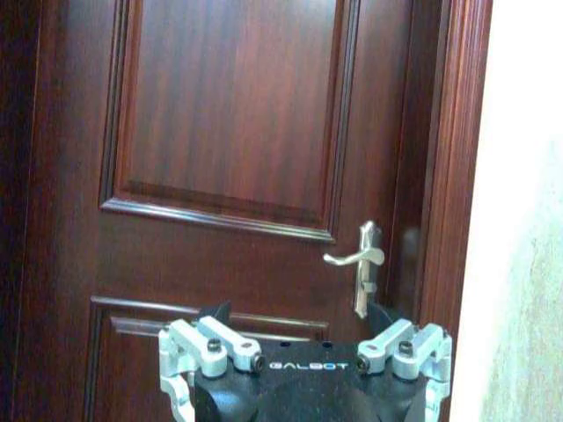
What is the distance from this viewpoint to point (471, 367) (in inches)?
20.43

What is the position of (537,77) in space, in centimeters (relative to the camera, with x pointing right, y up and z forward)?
(45.0, 18.7, 52.0)

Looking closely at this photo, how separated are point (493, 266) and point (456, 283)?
0.334 feet

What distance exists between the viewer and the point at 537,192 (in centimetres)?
52.6

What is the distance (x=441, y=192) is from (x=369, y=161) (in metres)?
0.145

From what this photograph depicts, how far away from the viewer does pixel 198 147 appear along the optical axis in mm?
542

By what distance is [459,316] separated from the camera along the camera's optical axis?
477 millimetres

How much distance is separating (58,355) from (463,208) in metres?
0.741

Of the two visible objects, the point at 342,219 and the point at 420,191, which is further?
the point at 342,219

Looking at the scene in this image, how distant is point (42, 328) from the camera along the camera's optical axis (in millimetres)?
521

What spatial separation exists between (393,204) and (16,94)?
66.8cm

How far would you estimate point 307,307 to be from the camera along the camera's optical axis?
0.580 metres

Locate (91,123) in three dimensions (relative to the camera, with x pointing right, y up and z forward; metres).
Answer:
(-0.349, 0.124, 0.515)

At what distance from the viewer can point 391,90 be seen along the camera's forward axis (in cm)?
58.1

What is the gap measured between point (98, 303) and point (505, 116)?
78.3cm

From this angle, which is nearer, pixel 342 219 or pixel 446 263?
pixel 446 263

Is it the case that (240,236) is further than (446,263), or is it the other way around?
(240,236)

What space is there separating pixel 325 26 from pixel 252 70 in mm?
155

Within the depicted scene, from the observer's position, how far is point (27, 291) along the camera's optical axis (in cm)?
51.0

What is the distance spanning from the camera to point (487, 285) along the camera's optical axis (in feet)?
1.702

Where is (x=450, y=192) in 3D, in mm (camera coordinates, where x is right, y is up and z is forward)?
(274, 29, 482)
